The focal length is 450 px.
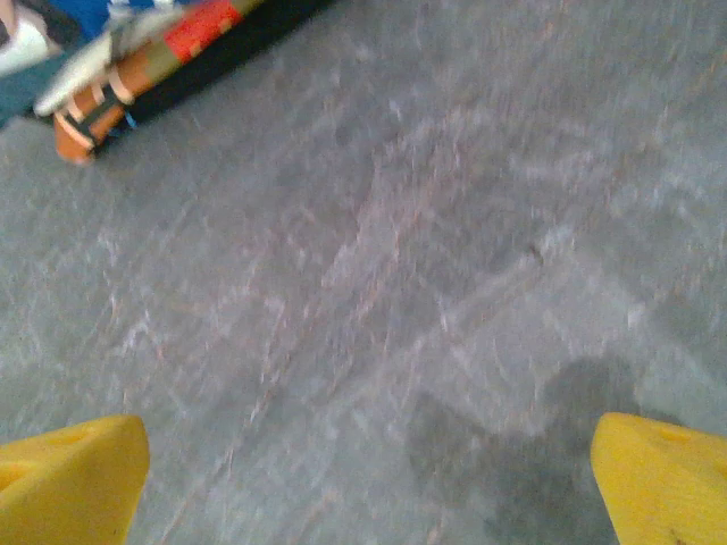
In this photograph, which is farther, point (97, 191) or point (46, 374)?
point (97, 191)

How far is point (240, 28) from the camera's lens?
239mm

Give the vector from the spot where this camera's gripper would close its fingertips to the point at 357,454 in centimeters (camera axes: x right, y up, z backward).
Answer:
(-0.5, -3.7, -7.8)

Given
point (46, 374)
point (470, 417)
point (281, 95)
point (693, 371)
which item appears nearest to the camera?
point (693, 371)

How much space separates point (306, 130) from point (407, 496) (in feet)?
0.56

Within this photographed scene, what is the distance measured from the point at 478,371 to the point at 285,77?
0.18m

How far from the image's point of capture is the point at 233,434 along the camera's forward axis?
0.20 m

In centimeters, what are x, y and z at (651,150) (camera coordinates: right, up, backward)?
(9.8, 4.1, -15.3)

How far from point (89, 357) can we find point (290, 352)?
13.7 centimetres

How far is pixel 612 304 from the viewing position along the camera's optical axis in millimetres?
147

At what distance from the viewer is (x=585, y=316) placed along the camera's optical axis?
149 mm

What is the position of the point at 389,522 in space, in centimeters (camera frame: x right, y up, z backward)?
(0.8, -9.2, -16.0)

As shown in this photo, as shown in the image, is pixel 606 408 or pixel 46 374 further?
pixel 46 374

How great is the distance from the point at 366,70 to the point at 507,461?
18.0 cm

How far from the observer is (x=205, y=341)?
217 millimetres

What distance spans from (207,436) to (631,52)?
0.775ft

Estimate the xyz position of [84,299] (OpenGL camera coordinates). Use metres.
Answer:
(-0.170, -0.018, -0.264)

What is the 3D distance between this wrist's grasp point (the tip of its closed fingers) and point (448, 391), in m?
0.08

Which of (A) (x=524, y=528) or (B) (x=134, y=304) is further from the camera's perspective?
(B) (x=134, y=304)

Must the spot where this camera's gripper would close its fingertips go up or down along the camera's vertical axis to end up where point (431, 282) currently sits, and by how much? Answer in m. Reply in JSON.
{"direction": "up", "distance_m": 0.030}

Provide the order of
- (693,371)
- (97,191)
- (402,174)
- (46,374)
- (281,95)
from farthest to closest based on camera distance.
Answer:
1. (97,191)
2. (46,374)
3. (281,95)
4. (402,174)
5. (693,371)

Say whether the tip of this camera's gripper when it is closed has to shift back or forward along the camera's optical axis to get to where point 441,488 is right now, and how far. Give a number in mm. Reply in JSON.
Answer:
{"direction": "forward", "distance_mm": 62}

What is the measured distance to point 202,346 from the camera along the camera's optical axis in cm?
21.7

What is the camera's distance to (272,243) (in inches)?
8.41

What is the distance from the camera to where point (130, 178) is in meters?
0.27

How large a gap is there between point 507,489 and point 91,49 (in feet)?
0.89

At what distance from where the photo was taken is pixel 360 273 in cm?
18.9
